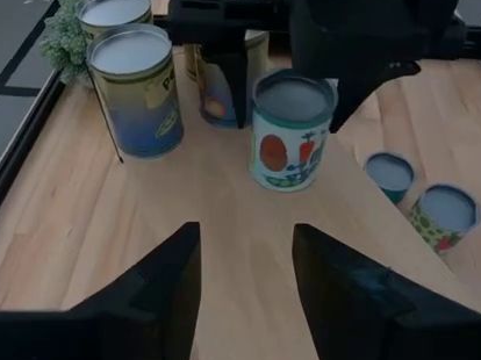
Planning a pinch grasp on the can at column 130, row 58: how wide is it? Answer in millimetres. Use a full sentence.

The span of the can at column 130, row 58 from edge to edge is 59mm.

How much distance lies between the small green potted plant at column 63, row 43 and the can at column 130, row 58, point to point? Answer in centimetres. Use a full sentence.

The distance separating the small green potted plant at column 63, row 43 and the can at column 130, row 58 is roughly 31.7cm.

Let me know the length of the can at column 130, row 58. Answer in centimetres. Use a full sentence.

At its longest, the can at column 130, row 58 measures roughly 11.5cm.

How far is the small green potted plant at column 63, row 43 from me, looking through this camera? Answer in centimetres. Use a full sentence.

The distance from the camera to the small green potted plant at column 63, row 43 is 54.5cm.

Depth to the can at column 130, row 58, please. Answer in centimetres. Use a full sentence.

In this image, the depth of the can at column 130, row 58 is roughly 29.1cm.

